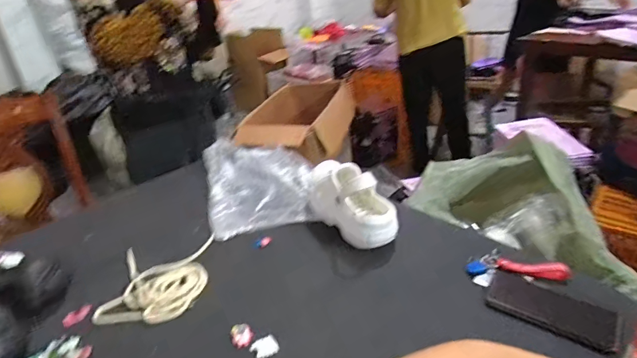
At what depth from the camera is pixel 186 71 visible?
131.5cm

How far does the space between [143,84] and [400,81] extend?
1.571 metres

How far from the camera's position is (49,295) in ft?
2.192

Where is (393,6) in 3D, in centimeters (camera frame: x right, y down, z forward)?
(40.3, -92.3, 209.2)

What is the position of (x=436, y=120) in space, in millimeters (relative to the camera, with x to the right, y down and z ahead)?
(728, -364, 2436)

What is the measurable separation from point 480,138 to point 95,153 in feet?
7.932

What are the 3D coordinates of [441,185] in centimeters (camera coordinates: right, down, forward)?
(28.3, 1.4, 91.4)

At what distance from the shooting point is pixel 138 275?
2.384 feet

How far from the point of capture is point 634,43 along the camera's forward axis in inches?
62.49

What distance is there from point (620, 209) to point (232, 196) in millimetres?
1408

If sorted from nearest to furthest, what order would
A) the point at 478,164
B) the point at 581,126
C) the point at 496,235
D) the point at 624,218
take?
the point at 496,235 < the point at 478,164 < the point at 624,218 < the point at 581,126

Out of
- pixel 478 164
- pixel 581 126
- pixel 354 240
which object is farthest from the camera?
pixel 581 126

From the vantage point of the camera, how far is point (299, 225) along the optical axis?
2.652 ft

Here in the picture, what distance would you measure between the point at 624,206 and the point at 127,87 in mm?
1768

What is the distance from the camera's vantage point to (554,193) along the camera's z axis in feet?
2.730

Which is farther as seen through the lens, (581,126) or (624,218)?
(581,126)

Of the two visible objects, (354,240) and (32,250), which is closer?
(354,240)

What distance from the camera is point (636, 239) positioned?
1299 mm

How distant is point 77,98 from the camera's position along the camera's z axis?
240.0 cm

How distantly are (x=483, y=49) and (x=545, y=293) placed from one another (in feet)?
6.667

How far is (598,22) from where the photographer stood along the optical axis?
6.152 feet

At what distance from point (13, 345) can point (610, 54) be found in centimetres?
232.7

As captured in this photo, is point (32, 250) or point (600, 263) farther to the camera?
point (32, 250)
